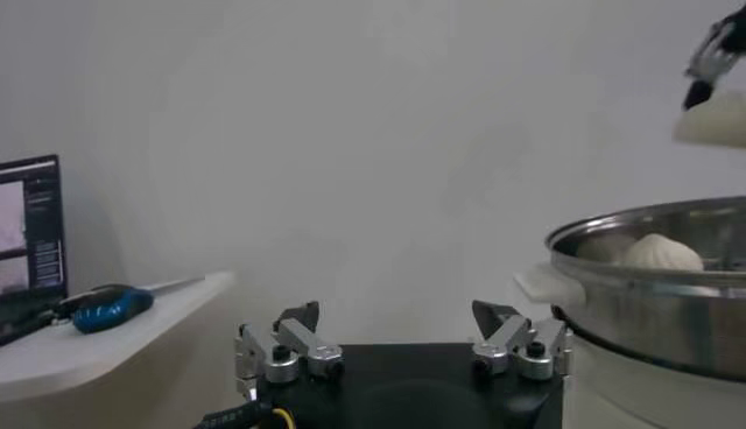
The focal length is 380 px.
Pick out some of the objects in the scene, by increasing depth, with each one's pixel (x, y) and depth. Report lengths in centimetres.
- metal steamer pot: [690, 322]; 25.3 cm
- white steamed bun: [654, 251]; 40.9 cm
- black laptop: [33, 268]; 61.5 cm

